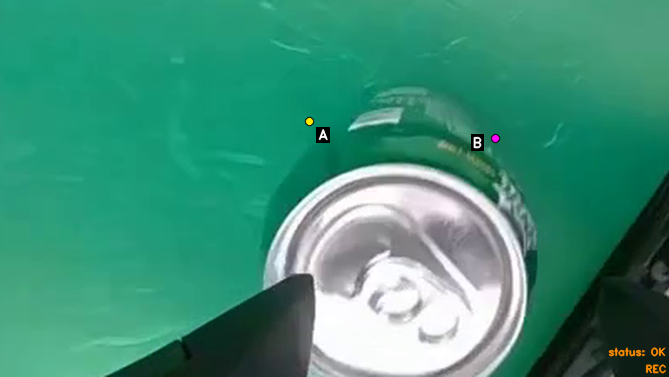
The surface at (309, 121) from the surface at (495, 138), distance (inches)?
2.9 inches
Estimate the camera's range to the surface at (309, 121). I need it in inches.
8.5 inches
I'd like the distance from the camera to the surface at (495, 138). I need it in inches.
7.9 inches
